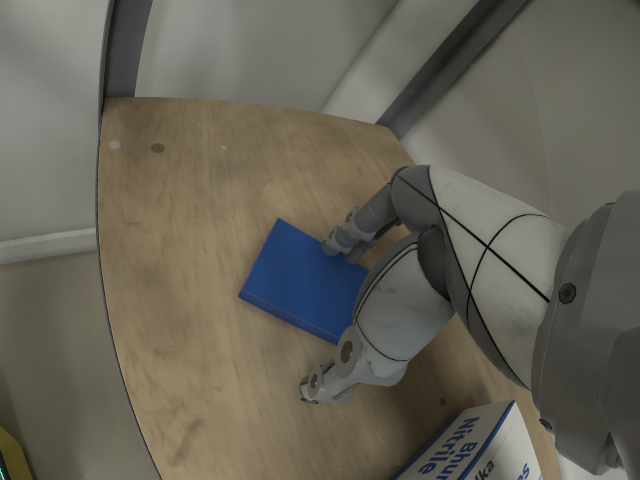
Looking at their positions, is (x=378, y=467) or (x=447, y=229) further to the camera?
(x=378, y=467)

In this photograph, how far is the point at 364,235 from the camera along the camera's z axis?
177 millimetres

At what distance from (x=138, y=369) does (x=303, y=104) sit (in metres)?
0.59

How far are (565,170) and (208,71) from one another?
567mm

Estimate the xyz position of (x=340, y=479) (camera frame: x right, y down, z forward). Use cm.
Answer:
(1.4, 16.5, 15.5)

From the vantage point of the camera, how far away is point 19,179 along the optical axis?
0.36m

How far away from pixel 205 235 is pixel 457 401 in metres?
0.28

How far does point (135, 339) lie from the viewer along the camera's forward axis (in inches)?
5.76

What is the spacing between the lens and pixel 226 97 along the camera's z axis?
494 mm

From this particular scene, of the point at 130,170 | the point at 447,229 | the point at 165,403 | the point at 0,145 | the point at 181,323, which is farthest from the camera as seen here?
the point at 0,145

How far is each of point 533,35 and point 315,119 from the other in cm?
34.9

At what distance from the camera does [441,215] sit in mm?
84

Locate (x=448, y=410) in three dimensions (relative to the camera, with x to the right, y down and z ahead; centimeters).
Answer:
(12.2, 16.2, 22.9)

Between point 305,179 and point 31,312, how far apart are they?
0.78 m

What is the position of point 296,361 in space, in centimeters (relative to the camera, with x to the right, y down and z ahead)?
(-1.6, 8.4, 19.2)

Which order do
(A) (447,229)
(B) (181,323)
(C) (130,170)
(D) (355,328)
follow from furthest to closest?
(C) (130,170) → (B) (181,323) → (D) (355,328) → (A) (447,229)

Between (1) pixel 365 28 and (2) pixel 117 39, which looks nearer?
(2) pixel 117 39

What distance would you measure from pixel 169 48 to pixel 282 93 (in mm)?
251

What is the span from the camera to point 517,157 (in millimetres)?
333

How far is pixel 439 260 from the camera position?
7.9cm

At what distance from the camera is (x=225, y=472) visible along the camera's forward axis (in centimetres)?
12.9

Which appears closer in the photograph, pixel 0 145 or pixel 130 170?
pixel 130 170

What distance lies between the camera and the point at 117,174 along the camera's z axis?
0.632 feet
